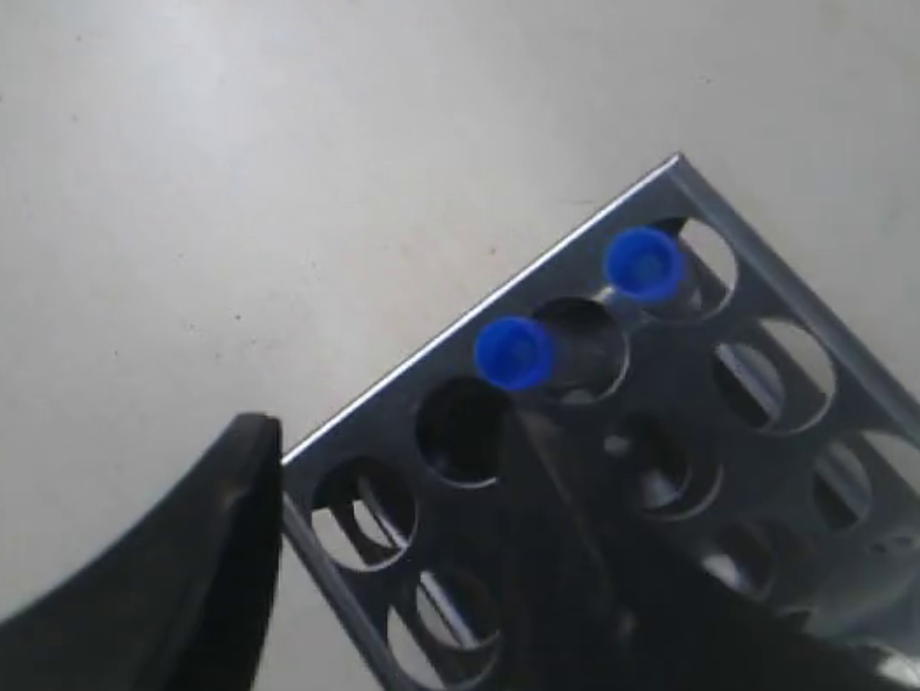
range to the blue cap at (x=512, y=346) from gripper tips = 3.1 centimetres.
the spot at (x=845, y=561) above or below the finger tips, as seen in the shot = Below.
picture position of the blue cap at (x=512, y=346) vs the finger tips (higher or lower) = Higher.
